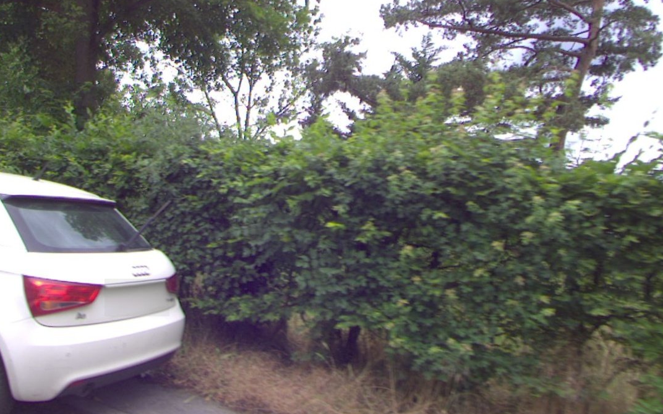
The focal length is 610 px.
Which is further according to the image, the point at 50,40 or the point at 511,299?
the point at 50,40

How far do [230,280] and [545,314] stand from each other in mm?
2375

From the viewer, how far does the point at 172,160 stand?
5.08 m

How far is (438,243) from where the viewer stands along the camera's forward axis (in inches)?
162

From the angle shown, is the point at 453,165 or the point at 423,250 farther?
the point at 423,250

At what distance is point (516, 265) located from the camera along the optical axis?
3891 millimetres

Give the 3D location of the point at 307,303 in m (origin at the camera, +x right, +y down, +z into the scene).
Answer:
(-0.19, 0.69, 4.52)

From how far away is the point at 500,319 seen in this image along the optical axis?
3933mm

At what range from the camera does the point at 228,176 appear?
4.83 meters

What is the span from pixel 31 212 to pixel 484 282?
2.95 meters

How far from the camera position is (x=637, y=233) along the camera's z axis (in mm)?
3656

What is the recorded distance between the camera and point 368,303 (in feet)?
14.1

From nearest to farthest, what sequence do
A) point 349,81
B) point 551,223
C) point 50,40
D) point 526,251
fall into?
point 551,223 < point 526,251 < point 50,40 < point 349,81

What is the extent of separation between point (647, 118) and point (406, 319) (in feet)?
5.89

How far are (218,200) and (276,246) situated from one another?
77cm

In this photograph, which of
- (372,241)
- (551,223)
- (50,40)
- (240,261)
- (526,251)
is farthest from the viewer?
(50,40)

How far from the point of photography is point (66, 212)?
3867 millimetres

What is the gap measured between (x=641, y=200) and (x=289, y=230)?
2223 mm

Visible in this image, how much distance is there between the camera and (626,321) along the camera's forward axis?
3.73 metres

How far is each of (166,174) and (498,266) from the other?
9.06ft

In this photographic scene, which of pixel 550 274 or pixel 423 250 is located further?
pixel 423 250

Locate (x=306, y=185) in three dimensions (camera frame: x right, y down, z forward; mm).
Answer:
(-188, -148, 4441)

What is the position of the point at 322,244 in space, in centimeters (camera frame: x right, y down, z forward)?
(-7, 26, 439)
